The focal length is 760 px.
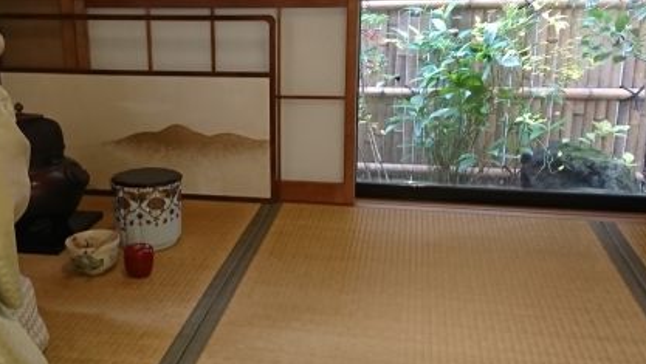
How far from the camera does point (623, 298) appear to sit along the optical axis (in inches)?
90.2

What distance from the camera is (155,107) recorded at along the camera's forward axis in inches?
120

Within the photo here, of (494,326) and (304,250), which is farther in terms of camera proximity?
(304,250)

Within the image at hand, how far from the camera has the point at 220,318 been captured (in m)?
2.08

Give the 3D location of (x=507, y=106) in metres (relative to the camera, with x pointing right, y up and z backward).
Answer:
(0.77, 0.33, -3.32)

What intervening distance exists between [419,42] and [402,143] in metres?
0.45

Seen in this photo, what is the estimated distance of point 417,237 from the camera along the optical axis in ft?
8.96

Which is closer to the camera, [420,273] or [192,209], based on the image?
[420,273]

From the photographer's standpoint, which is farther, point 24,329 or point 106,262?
point 106,262

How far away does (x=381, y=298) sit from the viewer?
2.23 meters

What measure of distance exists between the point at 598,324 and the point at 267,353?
2.92ft

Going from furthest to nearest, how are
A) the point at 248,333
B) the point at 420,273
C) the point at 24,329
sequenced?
the point at 420,273 → the point at 248,333 → the point at 24,329

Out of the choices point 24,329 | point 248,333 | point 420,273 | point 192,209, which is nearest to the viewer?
point 24,329

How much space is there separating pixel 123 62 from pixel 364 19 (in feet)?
3.42

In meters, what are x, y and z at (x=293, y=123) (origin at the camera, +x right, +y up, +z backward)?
(-0.13, 0.24, -3.12)

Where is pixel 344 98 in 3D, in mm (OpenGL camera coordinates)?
(82, 335, -3038)

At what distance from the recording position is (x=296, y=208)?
3045 mm

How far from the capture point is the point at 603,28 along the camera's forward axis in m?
3.12

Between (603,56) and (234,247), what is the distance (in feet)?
5.56

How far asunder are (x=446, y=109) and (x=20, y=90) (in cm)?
184

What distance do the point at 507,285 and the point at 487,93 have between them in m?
1.19

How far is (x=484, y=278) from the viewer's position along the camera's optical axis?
2.40m

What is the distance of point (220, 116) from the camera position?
9.97 feet
